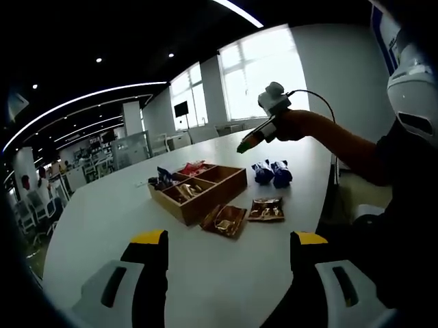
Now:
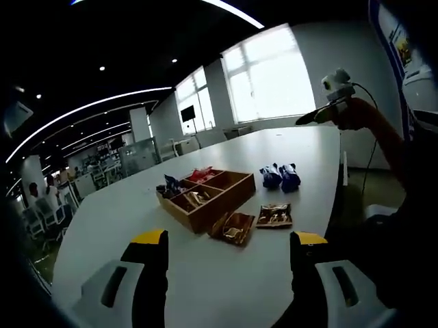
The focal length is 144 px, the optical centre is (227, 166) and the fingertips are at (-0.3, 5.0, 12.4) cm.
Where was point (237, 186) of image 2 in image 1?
[229, 180]
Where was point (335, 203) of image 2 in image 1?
[326, 199]
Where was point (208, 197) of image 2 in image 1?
[200, 189]
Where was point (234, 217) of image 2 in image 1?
[226, 210]
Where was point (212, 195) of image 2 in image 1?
[204, 187]
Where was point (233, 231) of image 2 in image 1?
[225, 224]
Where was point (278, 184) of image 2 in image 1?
[270, 180]
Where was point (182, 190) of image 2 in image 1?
[174, 182]
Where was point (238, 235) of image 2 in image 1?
[230, 227]
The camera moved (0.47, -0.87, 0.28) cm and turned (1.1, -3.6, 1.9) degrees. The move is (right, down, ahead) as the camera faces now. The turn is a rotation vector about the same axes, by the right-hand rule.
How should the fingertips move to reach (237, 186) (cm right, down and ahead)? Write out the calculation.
In image 1: (229, 180)
Lens distortion: small
With the camera's turn undone = (229, 180) rotated by (-1.1, 3.6, -1.9) degrees = (239, 183)
Parallax in y = 183 − 186 = -3 px, too small to triangulate
Depth by eye ≈ 33.0 cm
Right of the camera = (x − centre x) × depth / focal length = (237 − 227) × 33.0 / 144 = 2.3 cm
Down from the camera = (y − centre y) × depth / focal length = (186 − 166) × 33.0 / 144 = 4.6 cm
Offset = (right, down, depth) − fingertips = (2.3, 4.6, 33.0) − (-0.3, 5.0, 12.4) = (2.6, -0.4, 20.6) cm
Between the fingers? no
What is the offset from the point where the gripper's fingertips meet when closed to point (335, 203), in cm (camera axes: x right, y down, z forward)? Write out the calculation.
In image 1: (326, 199)
Lens distortion: too large to triangulate
Depth by eye ≈ 24.1 cm
Right of the camera ≈ 23.5 cm
Down from the camera ≈ 8.0 cm
Offset = (right, down, depth) − fingertips = (23.5, 8.0, 24.1) − (-0.3, 5.0, 12.4) = (23.8, 3.0, 11.7) cm
Between the fingers? no
